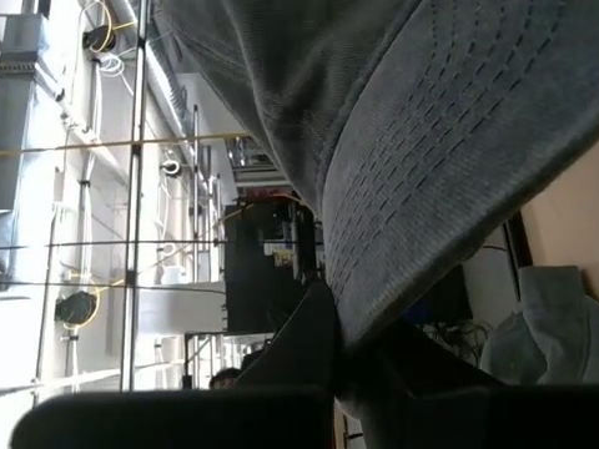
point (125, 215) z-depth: 412.2 centimeters
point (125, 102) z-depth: 427.7 centimeters
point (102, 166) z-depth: 393.8 centimeters
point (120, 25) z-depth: 418.7 centimeters
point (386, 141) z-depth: 9.3 centimeters
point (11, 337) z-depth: 284.9 centimeters
